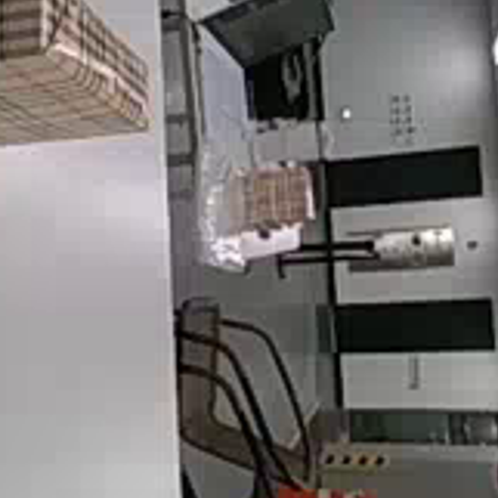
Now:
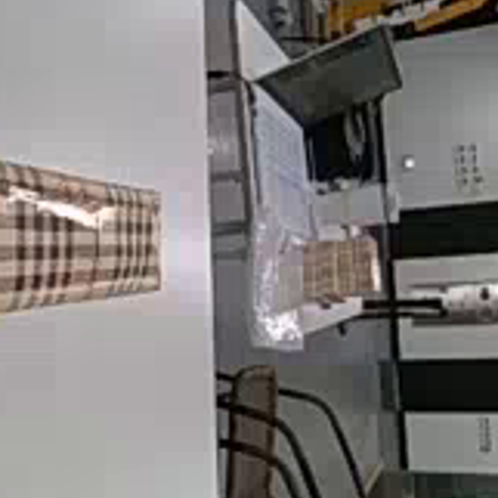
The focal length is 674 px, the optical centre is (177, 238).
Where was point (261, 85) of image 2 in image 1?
[205, 25]
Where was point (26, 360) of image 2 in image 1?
[32, 217]
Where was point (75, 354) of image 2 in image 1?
[66, 220]
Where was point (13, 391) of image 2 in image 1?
[25, 238]
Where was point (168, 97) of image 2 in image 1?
[130, 22]
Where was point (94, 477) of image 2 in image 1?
[82, 319]
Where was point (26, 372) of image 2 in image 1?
[32, 226]
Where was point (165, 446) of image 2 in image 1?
[133, 310]
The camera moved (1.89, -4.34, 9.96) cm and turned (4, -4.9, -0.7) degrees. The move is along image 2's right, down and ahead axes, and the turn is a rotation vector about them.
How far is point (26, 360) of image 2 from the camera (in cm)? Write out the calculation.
Same point in image 1: (32, 217)
Lens distortion: small
Corrected for the turn = (32, 217) rotated by (-4, 4.9, 0.7) degrees = (91, 263)
Shift in y = 263 - 360 = -97 px
Pixels from centre = 263 - 238 = 25 px
Depth = (focal length × move down - pixels from centre × move ahead) / shift = (674 × (-4.34) - 25 × 9.96) / (-97) = (-2925.16 - 249) / (-97) = -3174.16 / (-97) = 32.7 cm
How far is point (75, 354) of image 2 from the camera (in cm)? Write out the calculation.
Same point in image 1: (66, 220)
Lens distortion: small
Corrected for the turn = (66, 220) rotated by (-4, 4.9, 0.7) degrees = (124, 266)
Shift in y = 266 - 354 = -88 px
Pixels from centre = 266 - 238 = 28 px
Depth = (focal length × move down - pixels from centre × move ahead) / shift = (674 × (-4.34) - 28 × 9.96) / (-88) = (-2925.16 - 278.88) / (-88) = -3204.04 / (-88) = 36.4 cm
